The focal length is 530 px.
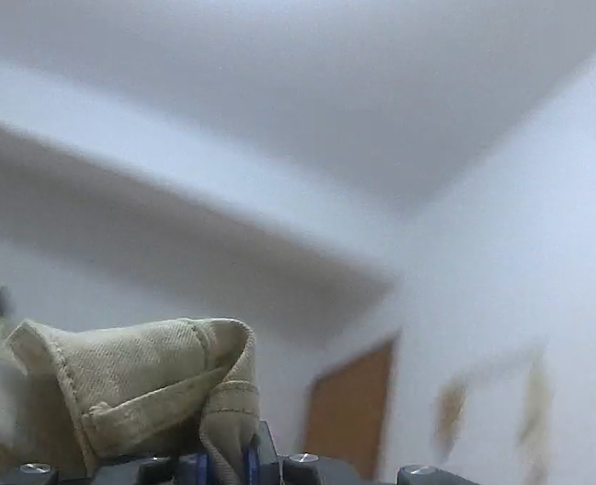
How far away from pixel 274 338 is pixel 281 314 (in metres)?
0.150

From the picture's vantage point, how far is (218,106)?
7.612 feet

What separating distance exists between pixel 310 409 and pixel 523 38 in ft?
6.900

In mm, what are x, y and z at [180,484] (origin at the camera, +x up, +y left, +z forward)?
(-42, 20, 85)

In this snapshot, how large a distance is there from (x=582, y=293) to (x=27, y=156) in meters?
2.280

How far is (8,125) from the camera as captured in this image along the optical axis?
6.836ft

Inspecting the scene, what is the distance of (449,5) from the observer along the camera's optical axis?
1759 millimetres

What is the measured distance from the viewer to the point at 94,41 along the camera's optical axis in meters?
2.077

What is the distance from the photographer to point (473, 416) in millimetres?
1615

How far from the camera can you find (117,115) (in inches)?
91.19

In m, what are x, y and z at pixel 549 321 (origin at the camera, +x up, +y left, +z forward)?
(-0.215, -0.766, 1.487)

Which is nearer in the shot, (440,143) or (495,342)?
(495,342)

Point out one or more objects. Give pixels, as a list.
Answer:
- beige garment (153, 384)

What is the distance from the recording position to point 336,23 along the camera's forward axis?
6.285 ft

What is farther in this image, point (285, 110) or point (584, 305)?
point (285, 110)

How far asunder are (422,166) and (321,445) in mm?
1413

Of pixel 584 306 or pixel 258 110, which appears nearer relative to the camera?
pixel 584 306

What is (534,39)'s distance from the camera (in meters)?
1.773
